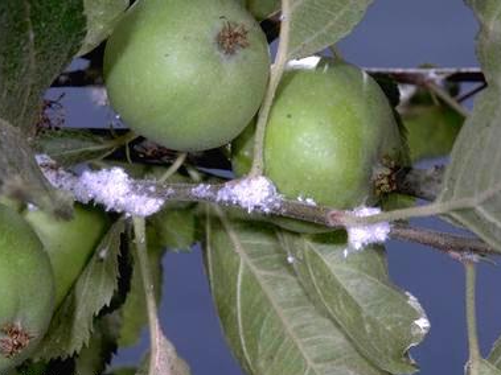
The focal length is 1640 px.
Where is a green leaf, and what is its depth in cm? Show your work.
Position in the image: (358, 297)
Edges: (292, 233), (415, 370)
Apparent span = √((415 − 292)² + (370 − 233)²) = 184 px
Actual span ≈ 5.0 cm
Distance = focal length × actual span / apparent span = 1640 × 5.0 / 184 = 44.6 cm
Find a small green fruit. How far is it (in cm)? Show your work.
Position in the image: (324, 135)
Edges: (275, 184), (374, 82)
Apparent span = √((374 − 275)² + (184 − 82)²) = 142 px
Actual span ≈ 3.7 cm
Distance = focal length × actual span / apparent span = 1640 × 3.7 / 142 = 42.7 cm
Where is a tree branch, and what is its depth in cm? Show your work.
Position in the image: (254, 205)
Edges: (40, 165), (496, 252)
Apparent span = √((496 − 40)² + (252 − 165)²) = 464 px
Actual span ≈ 11.9 cm
Distance = focal length × actual span / apparent span = 1640 × 11.9 / 464 = 42.1 cm
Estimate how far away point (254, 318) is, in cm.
46.6
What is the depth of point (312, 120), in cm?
41.9
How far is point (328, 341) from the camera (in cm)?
45.7
